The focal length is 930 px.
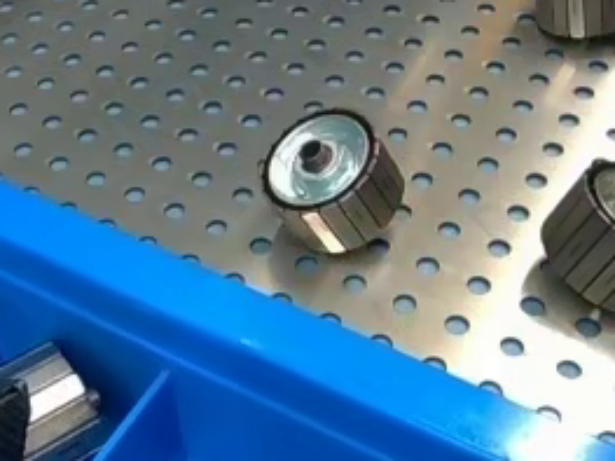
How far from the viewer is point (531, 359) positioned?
253mm

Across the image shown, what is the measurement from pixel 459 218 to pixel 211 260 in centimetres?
7.7

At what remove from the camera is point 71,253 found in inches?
7.13

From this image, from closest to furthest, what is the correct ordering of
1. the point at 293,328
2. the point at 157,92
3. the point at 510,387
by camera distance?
the point at 293,328, the point at 510,387, the point at 157,92

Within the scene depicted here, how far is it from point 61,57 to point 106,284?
20.7 cm

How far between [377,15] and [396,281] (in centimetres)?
13.3

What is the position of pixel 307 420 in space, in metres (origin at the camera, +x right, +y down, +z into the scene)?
(0.000, 0.035, 0.169)

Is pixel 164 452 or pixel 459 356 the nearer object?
pixel 164 452

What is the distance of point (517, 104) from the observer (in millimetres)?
331

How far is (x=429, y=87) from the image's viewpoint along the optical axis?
13.20 inches

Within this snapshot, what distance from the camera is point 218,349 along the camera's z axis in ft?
0.556

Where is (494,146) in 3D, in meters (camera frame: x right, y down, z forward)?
(0.061, -0.027, 0.313)

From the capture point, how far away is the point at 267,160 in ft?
0.957

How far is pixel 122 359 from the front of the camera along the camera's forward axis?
19.1 cm

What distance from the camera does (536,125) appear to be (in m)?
0.321

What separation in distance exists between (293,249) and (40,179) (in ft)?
0.301

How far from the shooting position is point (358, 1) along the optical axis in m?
0.374

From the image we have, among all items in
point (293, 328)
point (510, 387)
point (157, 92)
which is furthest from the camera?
point (157, 92)

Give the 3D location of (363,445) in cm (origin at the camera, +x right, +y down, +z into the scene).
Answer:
(1.0, 3.8, 16.5)

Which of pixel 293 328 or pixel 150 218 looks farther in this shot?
pixel 150 218

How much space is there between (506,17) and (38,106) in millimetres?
179

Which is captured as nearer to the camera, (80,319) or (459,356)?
(80,319)

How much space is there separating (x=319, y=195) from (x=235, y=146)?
0.054 meters
